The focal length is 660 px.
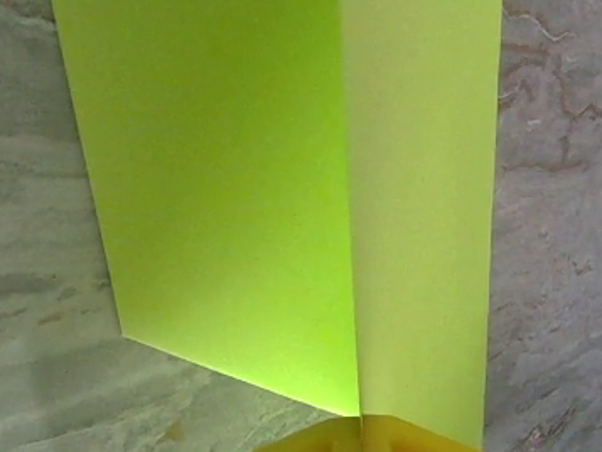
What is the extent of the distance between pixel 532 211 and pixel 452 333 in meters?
0.087

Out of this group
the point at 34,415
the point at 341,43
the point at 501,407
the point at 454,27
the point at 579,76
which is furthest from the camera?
the point at 501,407

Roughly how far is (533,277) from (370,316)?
0.131 metres

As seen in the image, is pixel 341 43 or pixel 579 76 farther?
pixel 579 76

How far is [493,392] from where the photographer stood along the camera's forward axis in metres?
0.201

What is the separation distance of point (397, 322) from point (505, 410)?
5.67 inches

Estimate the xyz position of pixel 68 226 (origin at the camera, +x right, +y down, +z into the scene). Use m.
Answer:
(-0.033, 0.000, 0.096)

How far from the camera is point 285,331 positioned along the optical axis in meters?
0.082

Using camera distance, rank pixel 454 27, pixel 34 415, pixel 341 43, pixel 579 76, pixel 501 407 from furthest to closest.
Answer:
1. pixel 501 407
2. pixel 579 76
3. pixel 34 415
4. pixel 454 27
5. pixel 341 43

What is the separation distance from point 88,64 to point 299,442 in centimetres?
5.3

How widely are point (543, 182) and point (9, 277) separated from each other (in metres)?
0.140

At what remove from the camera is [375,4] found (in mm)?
65

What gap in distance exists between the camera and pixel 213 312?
0.088m

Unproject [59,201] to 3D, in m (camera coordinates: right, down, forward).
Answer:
(-0.033, -0.003, 0.094)

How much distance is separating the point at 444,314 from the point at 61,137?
2.40 inches

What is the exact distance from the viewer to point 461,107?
8.8 cm

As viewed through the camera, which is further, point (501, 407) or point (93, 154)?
point (501, 407)

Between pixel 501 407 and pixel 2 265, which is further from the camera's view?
pixel 501 407

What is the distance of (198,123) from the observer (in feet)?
0.246

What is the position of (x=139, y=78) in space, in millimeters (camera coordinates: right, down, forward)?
(-19, -17, 78)

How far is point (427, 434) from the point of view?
0.082m

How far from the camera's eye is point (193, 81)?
0.073m

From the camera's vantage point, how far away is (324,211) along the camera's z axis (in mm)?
71
